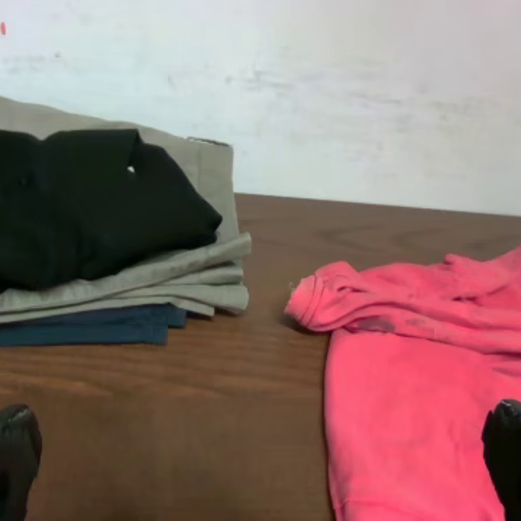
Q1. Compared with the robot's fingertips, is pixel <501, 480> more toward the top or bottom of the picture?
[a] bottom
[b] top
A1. [a] bottom

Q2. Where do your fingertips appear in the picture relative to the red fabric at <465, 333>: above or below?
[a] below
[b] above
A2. [a] below

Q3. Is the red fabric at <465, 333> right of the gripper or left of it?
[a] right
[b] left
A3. [a] right

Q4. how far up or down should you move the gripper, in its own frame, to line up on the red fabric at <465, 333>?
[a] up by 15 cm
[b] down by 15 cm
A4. [b] down by 15 cm

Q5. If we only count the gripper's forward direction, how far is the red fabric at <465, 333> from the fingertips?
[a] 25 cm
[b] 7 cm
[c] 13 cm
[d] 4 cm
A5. [a] 25 cm

